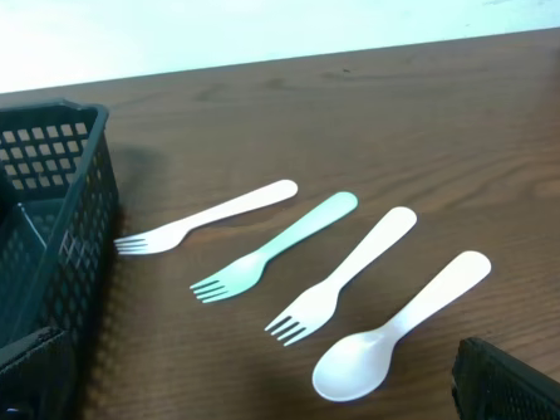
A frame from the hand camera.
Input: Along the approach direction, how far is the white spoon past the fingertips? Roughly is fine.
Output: 13 cm from the fingertips.
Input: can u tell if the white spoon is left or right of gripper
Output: I'd say right.
